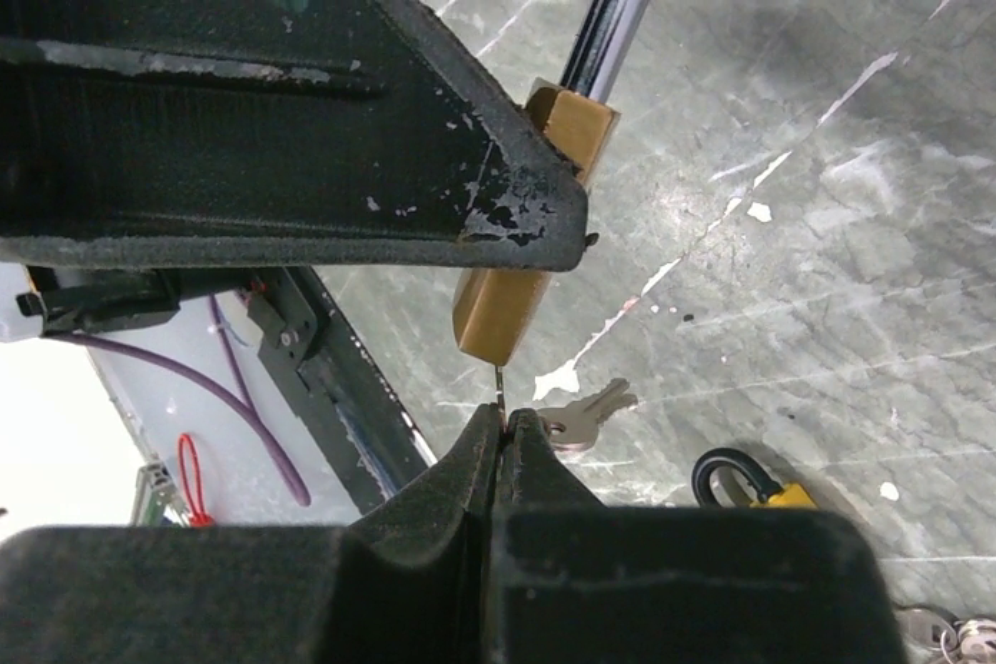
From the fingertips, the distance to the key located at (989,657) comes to 20.4 centimeters.
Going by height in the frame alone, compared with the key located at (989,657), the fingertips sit higher.
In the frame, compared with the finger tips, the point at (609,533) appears lower.
